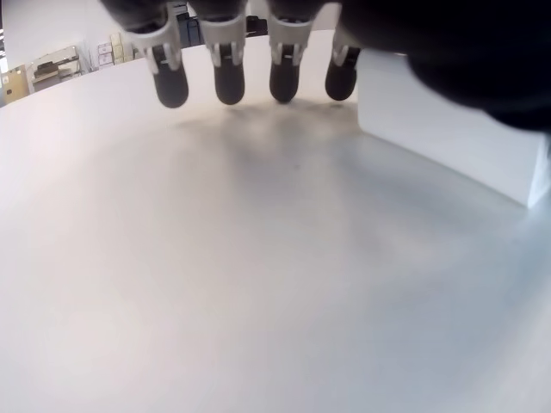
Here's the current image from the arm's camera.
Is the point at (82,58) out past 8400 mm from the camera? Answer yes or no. no
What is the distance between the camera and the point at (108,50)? In camera coordinates, the point at (108,50) has a depth of 442.4 cm.
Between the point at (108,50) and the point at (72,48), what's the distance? As the crow flies, the point at (108,50) to the point at (72,48) is 58.4 cm.
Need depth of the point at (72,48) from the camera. The point at (72,48) is at a depth of 403.9 cm.
